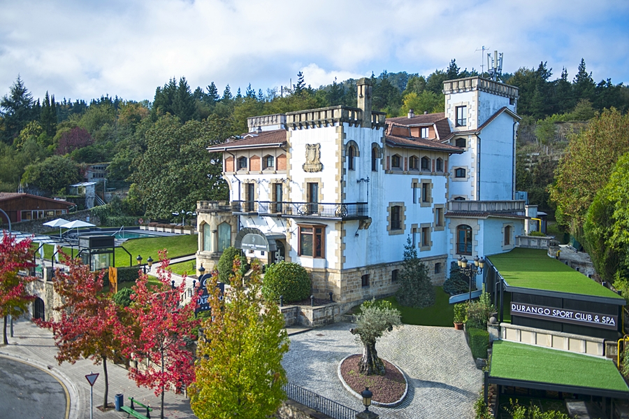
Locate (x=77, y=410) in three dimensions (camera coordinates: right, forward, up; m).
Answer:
(-10.46, 22.86, -8.87)

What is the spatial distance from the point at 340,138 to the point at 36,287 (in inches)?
1011

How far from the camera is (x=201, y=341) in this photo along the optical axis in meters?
18.3

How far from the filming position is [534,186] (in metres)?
60.3

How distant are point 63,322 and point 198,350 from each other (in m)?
9.66

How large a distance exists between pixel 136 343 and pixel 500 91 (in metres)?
37.2

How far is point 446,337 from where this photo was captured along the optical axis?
28516 mm

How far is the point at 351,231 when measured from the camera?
109 feet

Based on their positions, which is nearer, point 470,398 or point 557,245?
point 470,398

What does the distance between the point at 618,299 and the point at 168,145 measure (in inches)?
1741

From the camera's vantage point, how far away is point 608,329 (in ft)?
72.9

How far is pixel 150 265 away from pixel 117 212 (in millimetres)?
39540

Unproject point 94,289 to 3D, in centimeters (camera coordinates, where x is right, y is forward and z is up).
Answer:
(-1028, 2425, -376)

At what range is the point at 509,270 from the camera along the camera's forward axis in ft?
100

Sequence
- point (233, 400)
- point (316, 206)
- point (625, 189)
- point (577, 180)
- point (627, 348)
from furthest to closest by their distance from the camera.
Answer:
point (577, 180) → point (316, 206) → point (625, 189) → point (627, 348) → point (233, 400)

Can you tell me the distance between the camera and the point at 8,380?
27.0 meters

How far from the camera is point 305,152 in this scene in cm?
3412

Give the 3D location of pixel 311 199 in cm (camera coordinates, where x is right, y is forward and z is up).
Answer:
(-21, 3431, 69)

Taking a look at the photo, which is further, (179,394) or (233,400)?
(179,394)

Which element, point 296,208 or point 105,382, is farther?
point 296,208

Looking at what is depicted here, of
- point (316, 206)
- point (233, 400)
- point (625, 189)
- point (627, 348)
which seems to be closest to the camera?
point (233, 400)

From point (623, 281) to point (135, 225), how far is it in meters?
59.3

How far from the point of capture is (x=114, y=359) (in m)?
24.0
